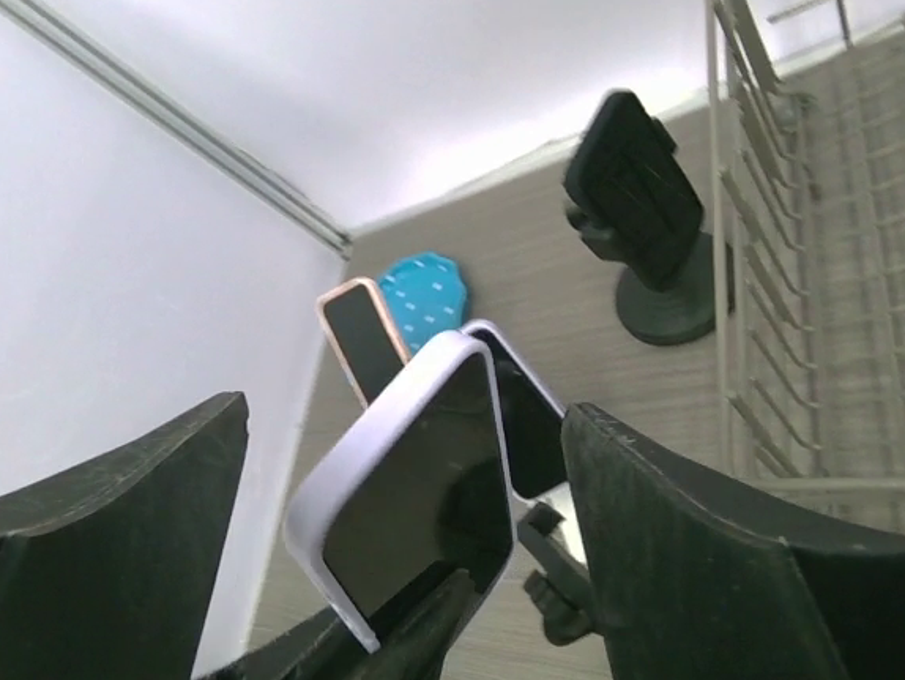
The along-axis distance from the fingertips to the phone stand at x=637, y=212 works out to 0.245 meters.
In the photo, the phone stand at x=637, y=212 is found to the right of the gripper.
